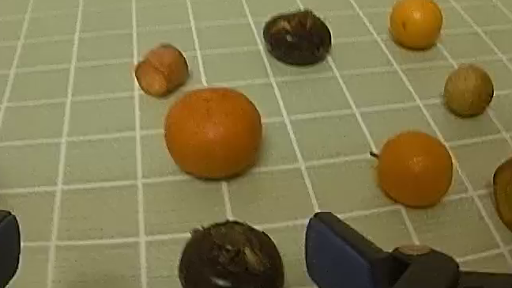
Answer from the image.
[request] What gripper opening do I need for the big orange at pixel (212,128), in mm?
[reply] It's about 42 mm across.
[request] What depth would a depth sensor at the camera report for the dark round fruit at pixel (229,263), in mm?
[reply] Somewhere near 201 mm.
